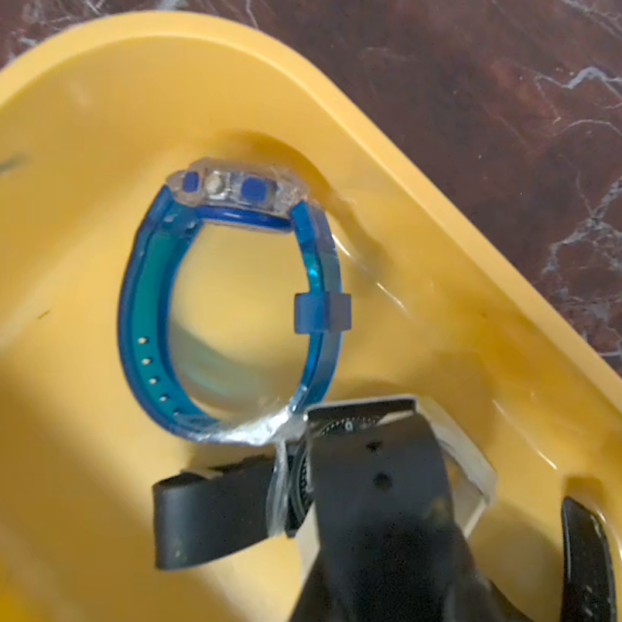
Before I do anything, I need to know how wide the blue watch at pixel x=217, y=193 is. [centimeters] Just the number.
6.8
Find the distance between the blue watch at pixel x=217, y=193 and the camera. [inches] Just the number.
5.6
